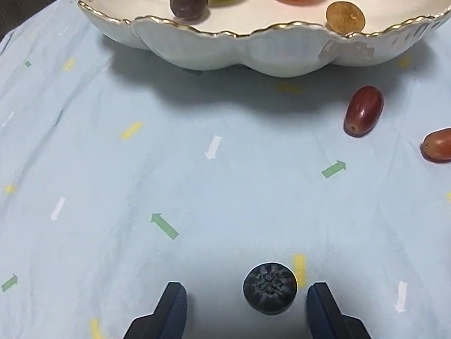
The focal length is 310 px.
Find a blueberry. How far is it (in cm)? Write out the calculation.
Location: (269, 287)
Edge pixels: (246, 276), (294, 300)
Size in pixels = sqrt((294 - 246)**2 + (300 - 276)**2) = 54 px
Physical size ~ 2.2 cm
Depth = focal length * physical size / size in pixels = 310 * 2.2 / 54 = 12.6 cm
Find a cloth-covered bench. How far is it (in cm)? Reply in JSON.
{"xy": [97, 180], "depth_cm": 16.1}
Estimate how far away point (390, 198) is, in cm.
14.8
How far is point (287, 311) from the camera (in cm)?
13.0
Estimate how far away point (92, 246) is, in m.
0.15
